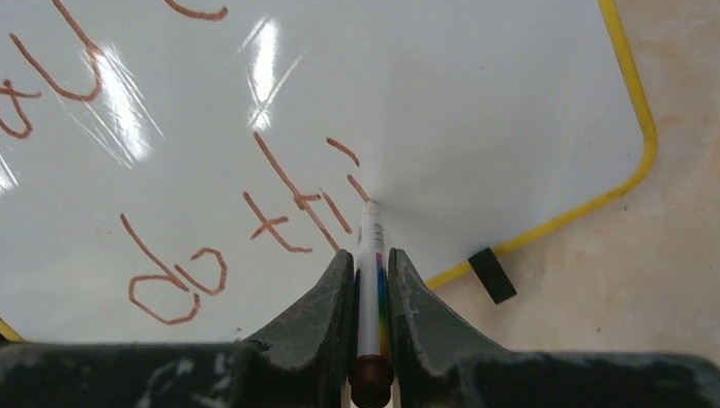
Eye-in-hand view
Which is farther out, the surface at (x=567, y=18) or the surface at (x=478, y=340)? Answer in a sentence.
The more distant is the surface at (x=567, y=18).
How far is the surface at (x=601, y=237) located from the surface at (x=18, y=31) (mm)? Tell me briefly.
Roughly 292 mm in a straight line.
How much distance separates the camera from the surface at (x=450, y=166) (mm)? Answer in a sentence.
It's 211 mm away.
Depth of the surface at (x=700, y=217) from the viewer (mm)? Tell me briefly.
About 216 mm.
